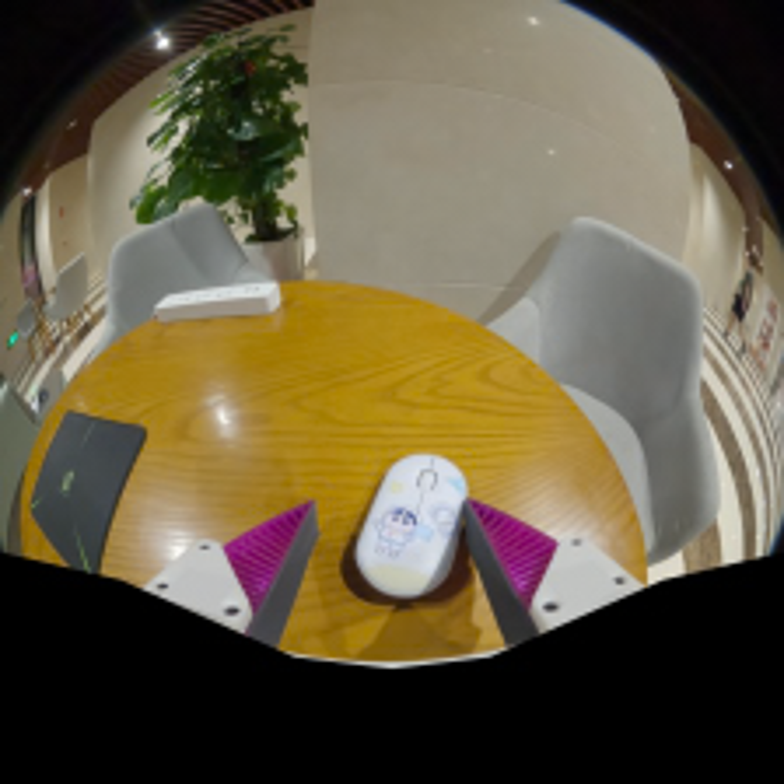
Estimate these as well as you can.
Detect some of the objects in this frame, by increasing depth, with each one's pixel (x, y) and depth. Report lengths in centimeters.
1. white power strip: [243, 299], 38.0 cm
2. gray chair: [194, 246], 81.4 cm

